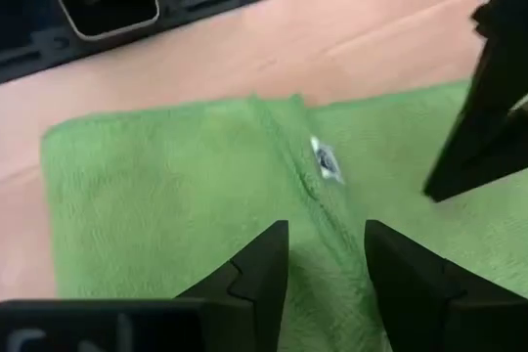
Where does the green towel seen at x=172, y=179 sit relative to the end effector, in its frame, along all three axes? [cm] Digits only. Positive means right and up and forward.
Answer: -6.8, +0.6, +3.6
